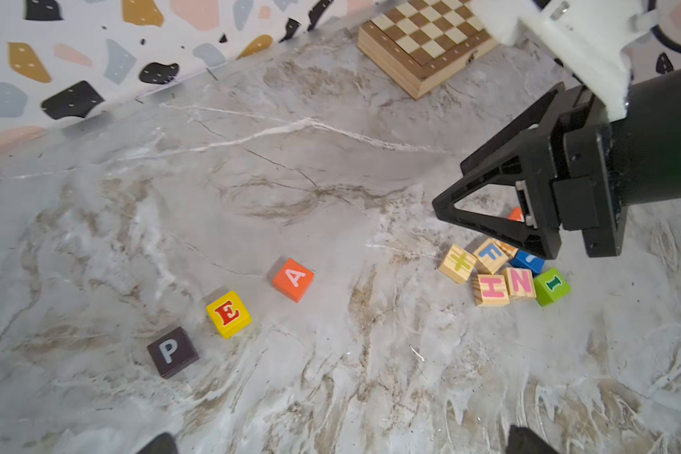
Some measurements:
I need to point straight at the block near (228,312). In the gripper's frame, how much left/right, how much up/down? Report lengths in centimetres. left 10.3, down 8.3
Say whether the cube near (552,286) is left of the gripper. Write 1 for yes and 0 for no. 0
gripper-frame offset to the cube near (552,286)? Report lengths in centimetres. right 22.0, down 9.4, forward 23.8
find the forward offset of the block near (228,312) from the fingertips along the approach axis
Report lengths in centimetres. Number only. 17.9
